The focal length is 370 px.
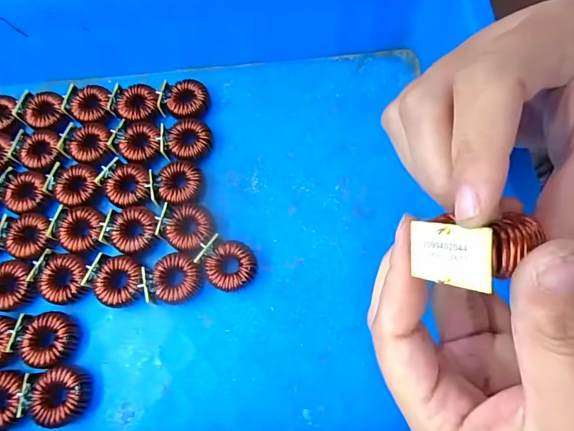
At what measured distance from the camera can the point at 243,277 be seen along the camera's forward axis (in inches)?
10.05

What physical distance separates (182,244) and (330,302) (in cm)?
11.5

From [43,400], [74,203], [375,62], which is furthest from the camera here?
[375,62]

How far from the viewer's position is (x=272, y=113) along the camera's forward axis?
318 mm

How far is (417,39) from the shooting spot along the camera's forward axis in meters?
0.30

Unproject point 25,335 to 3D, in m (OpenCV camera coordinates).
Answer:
(-0.181, 0.083, 0.252)

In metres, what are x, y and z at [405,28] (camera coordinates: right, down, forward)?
(0.094, -0.148, 0.289)

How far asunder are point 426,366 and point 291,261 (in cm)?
15.3

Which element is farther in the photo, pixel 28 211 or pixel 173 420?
pixel 28 211

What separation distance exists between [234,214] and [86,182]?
121 mm

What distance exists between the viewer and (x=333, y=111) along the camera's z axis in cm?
30.9

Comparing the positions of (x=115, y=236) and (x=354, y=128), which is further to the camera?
(x=354, y=128)

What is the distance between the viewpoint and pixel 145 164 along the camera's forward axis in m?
0.30

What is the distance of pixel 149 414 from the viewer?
0.24 meters

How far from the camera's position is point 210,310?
0.27 m

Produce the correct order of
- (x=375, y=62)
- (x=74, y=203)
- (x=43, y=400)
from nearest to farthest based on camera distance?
(x=43, y=400) < (x=74, y=203) < (x=375, y=62)

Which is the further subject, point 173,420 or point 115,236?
point 115,236

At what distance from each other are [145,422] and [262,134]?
0.751 feet

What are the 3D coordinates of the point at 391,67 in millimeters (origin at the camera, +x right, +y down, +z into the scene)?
(90, -128, 317)

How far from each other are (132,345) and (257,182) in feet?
0.50

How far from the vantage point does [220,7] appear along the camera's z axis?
276 mm

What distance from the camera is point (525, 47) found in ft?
0.34

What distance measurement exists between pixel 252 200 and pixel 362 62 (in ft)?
0.52
